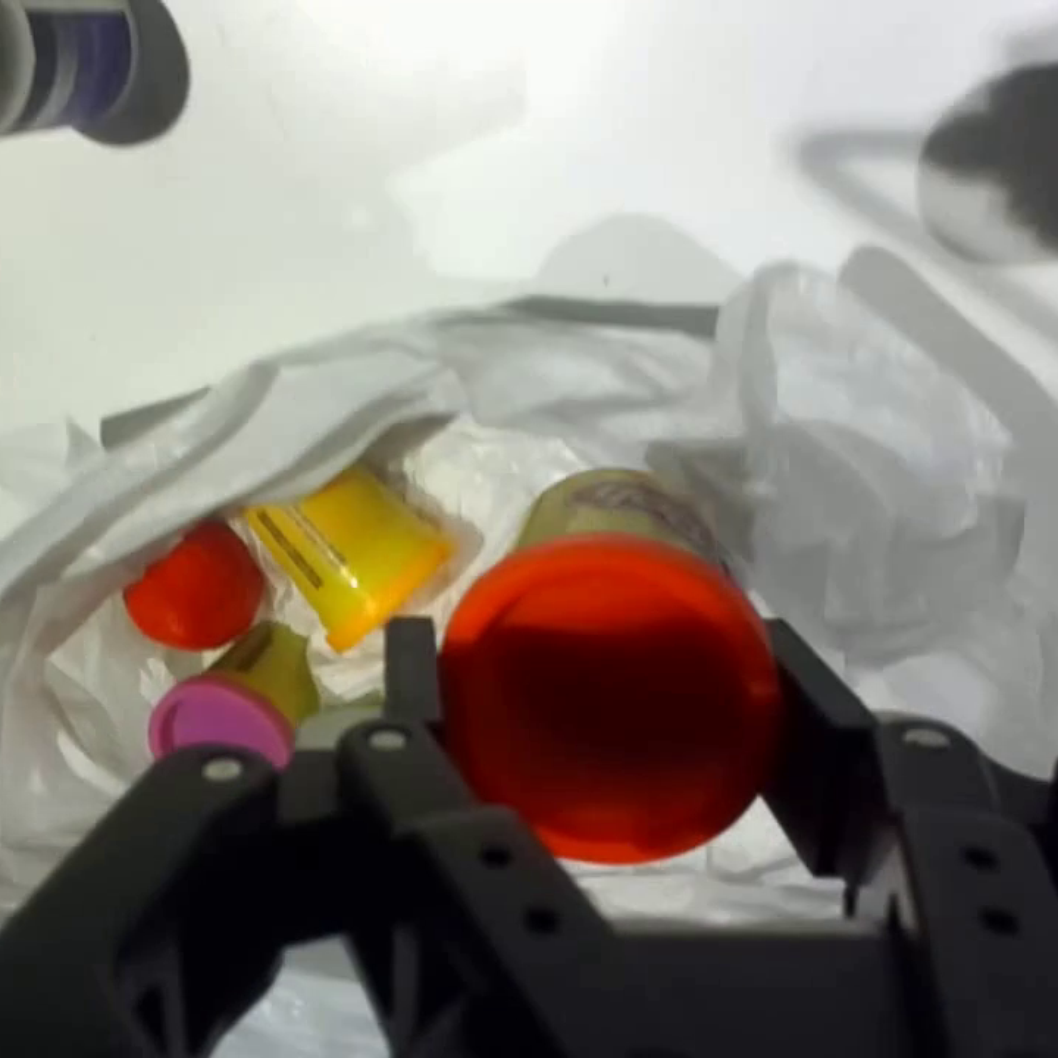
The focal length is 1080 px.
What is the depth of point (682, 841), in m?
0.152
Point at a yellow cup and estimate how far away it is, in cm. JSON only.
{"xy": [347, 538], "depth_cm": 31.5}
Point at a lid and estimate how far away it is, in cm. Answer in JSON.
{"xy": [607, 663], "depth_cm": 15.5}
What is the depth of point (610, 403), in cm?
23.6
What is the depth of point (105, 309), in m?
0.352
